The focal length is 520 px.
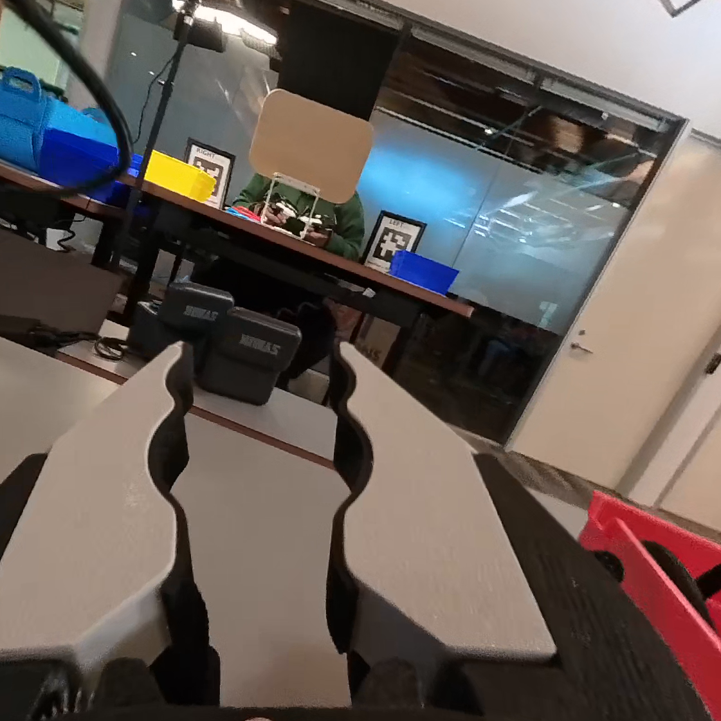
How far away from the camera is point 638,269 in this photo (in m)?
4.060

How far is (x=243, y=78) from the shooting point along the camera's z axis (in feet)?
11.804

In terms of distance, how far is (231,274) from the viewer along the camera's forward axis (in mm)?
1808

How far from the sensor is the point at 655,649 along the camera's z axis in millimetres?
69

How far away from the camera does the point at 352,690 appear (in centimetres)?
20.9

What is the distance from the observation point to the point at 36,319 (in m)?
0.473

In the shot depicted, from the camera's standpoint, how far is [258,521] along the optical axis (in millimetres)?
306

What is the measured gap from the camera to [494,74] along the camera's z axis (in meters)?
3.753

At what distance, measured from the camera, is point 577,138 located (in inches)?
152.61
